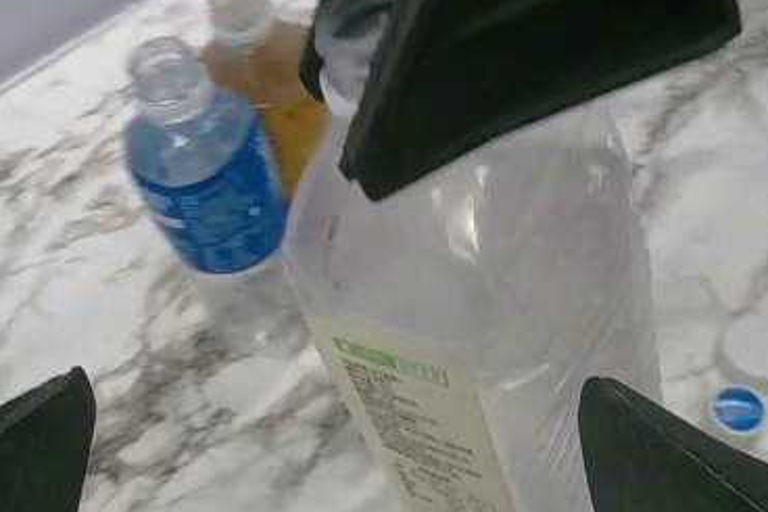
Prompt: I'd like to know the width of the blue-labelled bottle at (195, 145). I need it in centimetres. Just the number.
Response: 6.0

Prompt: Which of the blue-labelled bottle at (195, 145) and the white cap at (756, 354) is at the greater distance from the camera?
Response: white cap

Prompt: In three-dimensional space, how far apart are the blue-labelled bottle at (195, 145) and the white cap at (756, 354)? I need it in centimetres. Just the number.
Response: 31.1

